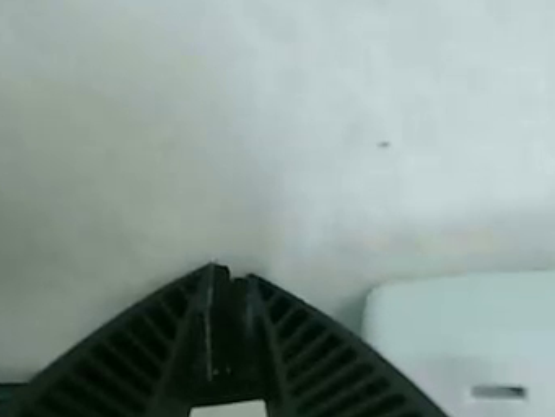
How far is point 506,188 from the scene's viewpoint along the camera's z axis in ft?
0.408

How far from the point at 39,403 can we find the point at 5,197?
0.046 meters

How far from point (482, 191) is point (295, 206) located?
3.2 centimetres

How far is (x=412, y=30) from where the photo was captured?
115mm

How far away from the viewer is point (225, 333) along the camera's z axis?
0.402ft

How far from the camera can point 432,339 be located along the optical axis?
11.7cm

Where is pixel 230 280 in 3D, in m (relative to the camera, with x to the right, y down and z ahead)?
(-0.008, 0.013, 0.131)

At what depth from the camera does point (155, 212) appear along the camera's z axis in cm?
12.9

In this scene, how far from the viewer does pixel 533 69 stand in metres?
0.116

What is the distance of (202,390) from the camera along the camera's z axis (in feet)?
0.404

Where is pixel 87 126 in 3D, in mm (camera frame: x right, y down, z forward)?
(-32, -14, 123)

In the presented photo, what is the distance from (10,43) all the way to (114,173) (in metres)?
0.027

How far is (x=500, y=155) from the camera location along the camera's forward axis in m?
0.122

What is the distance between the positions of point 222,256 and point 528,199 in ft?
0.177

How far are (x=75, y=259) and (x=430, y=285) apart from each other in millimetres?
63

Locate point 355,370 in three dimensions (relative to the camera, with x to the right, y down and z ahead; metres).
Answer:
(0.011, 0.023, 0.103)

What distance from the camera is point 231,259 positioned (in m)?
0.132

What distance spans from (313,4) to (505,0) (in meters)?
0.029
